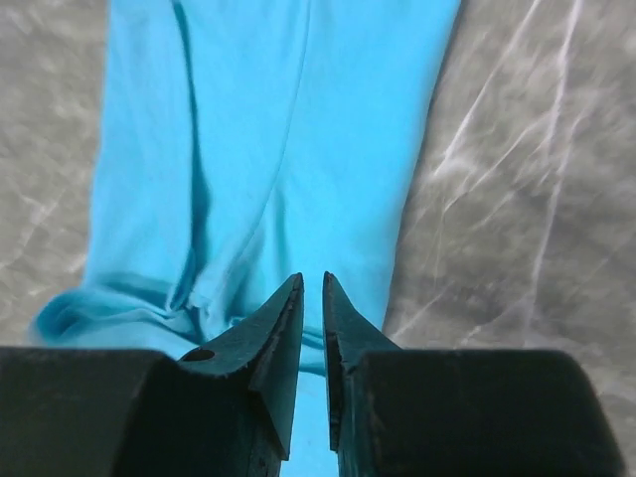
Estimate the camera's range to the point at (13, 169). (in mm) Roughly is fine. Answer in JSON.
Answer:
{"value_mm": 264}
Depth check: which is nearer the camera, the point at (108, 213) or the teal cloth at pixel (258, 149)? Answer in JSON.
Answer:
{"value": "teal cloth at pixel (258, 149)"}
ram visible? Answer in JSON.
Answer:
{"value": false}
